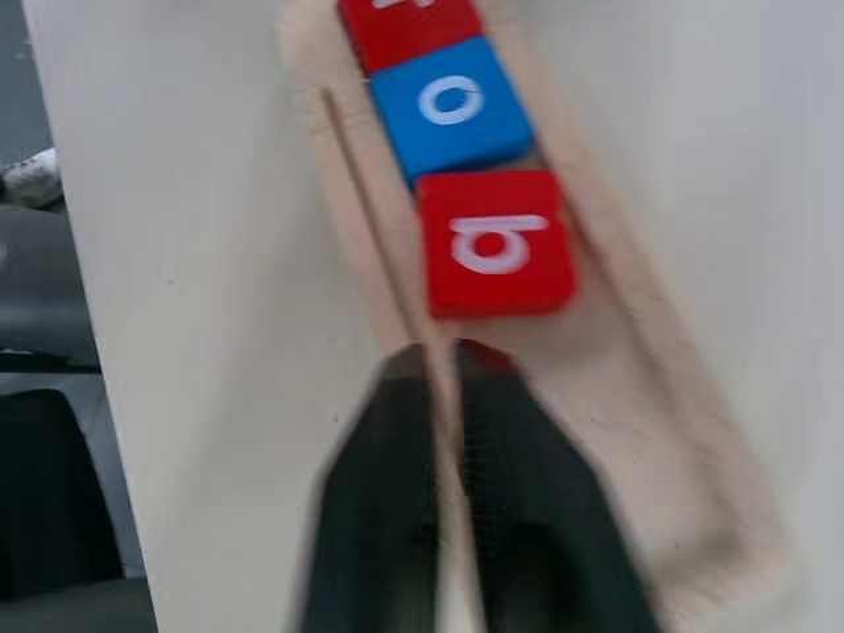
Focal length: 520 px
Do you know how wide the blue block @ <450, 106> is? Answer in metres. Digits only.
0.031
